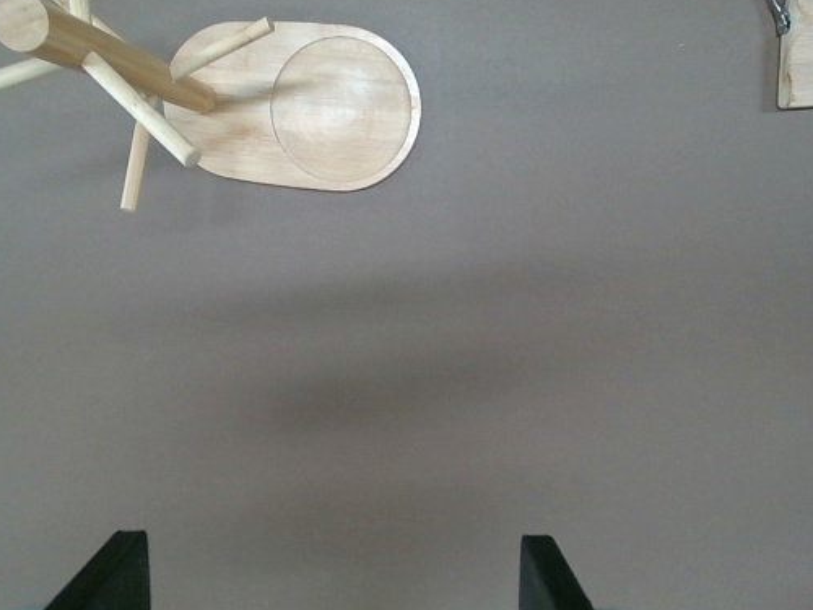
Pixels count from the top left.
[INFO] the rack at (306, 104) alignment move from the gripper's centerline: Left 51 millimetres and up 202 millimetres.
[INFO] the rack at (306, 104) ahead of fingertips along the gripper's axis: 393 millimetres.
